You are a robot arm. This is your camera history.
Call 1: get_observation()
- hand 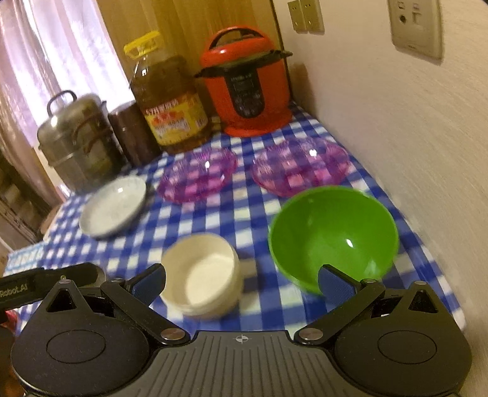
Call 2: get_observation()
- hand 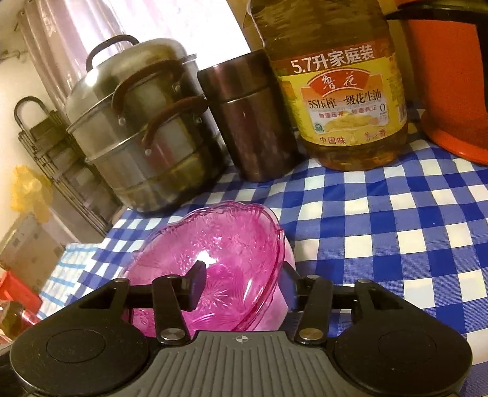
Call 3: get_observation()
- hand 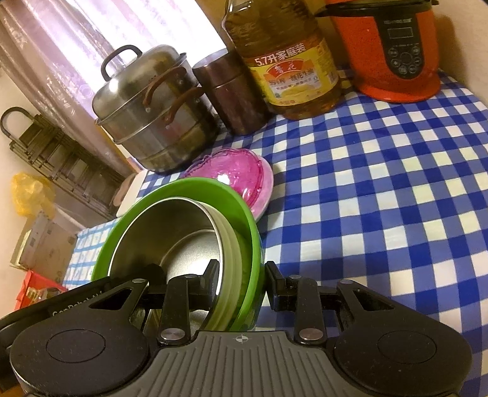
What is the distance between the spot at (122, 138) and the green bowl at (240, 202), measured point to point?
0.473 metres
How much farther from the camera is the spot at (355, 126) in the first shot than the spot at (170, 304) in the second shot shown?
0.347 metres
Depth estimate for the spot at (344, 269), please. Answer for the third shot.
0.248 metres
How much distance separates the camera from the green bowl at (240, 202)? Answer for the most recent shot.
0.134 metres
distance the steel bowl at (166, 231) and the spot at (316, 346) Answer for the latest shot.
0.143 metres
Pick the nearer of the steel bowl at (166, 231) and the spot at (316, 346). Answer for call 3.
the spot at (316, 346)
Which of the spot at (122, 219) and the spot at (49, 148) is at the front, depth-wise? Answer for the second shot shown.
the spot at (122, 219)
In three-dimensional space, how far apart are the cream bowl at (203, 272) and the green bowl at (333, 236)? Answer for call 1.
0.198 metres
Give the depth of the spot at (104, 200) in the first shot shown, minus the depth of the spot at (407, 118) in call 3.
0.239 metres
